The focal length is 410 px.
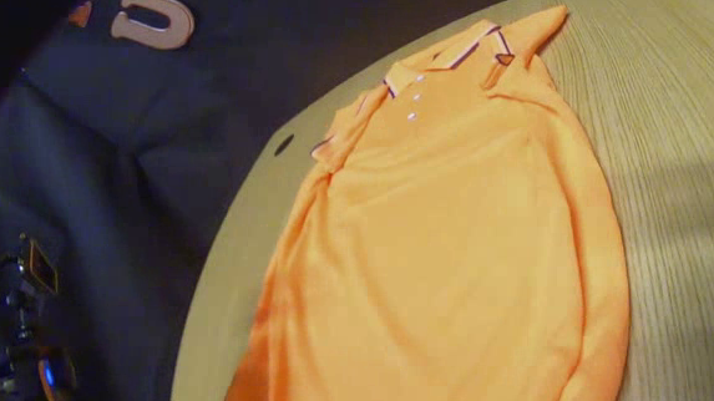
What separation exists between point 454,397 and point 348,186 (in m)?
0.256

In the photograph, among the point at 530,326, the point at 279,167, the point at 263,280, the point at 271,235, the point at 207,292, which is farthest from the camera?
the point at 279,167

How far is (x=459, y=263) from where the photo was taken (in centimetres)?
21.5

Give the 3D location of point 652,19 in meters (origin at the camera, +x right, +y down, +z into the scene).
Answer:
(0.231, -0.219, 0.268)

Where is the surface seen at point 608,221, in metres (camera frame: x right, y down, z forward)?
(0.116, 0.007, 0.161)

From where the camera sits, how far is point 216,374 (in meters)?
0.401

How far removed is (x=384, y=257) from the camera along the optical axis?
10.54 inches

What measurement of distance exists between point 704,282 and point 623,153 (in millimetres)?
101

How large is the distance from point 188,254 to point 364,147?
2.463ft

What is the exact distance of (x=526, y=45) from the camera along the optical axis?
340mm

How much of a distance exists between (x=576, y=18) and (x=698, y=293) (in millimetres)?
378

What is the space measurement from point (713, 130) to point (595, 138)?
0.072m

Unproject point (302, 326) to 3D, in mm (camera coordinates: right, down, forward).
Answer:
(-45, 101, 287)

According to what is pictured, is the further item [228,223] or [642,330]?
[228,223]

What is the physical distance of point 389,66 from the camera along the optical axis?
0.637m

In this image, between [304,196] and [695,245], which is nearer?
[695,245]

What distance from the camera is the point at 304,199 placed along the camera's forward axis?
1.372 ft

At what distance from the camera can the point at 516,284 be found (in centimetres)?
17.6

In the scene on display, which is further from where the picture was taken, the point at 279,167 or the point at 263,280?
the point at 279,167

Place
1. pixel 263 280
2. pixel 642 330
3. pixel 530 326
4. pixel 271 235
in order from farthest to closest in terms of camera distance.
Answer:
1. pixel 271 235
2. pixel 263 280
3. pixel 530 326
4. pixel 642 330

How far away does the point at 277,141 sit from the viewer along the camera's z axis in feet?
2.714

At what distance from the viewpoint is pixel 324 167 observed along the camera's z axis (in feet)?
1.415

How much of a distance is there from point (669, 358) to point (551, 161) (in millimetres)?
145
